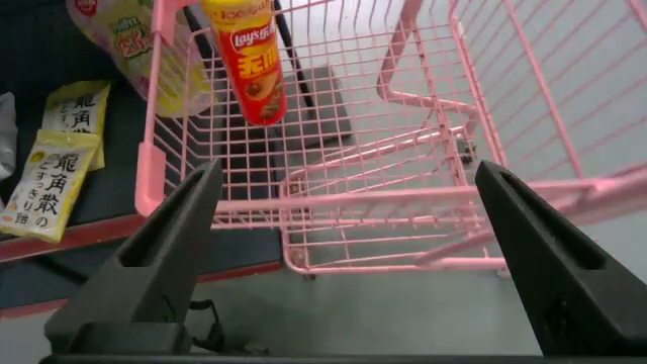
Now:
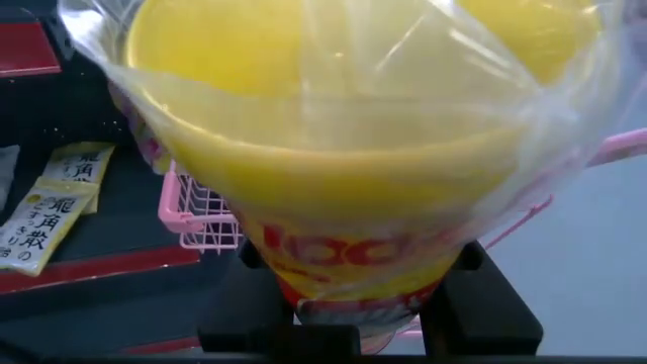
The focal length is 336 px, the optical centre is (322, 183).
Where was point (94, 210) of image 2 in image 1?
[101, 165]
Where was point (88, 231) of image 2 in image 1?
[99, 189]
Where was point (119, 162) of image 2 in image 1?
[118, 103]
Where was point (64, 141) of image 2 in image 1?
[54, 83]
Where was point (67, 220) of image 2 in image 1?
[74, 180]
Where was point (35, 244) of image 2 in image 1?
[49, 208]
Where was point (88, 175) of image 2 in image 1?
[87, 124]
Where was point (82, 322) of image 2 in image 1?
hidden
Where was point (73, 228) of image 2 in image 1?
[83, 187]
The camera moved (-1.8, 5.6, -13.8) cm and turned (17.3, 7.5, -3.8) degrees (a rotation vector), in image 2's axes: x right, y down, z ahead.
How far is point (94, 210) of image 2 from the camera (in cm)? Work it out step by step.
Same point in image 1: (101, 165)
Lens distortion: small
Corrected for the turn = (101, 165) rotated by (-17.3, -7.5, 3.8) degrees = (23, 253)
Parallax in x = 23 - 94 = -71 px
Pixels from centre = 23 - 322 = -299 px
Depth = (focal length * move right - pixels from centre * move ahead) / parallax = (336 * (-1.8) - (-299) * (-13.8)) / (-71) = (-604.8 - 4126.2) / (-71) = -4731 / (-71) = 66.6 cm
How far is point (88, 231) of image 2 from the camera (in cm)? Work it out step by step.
Same point in image 1: (99, 189)
Lens distortion: small
Corrected for the turn = (99, 189) rotated by (-17.3, -7.5, 3.8) degrees = (12, 282)
Parallax in x = 12 - 88 = -76 px
Pixels from centre = 12 - 322 = -310 px
Depth = (focal length * move right - pixels from centre * move ahead) / parallax = (336 * (-1.8) - (-310) * (-13.8)) / (-76) = (-604.8 - 4278) / (-76) = -4882.8 / (-76) = 64.2 cm
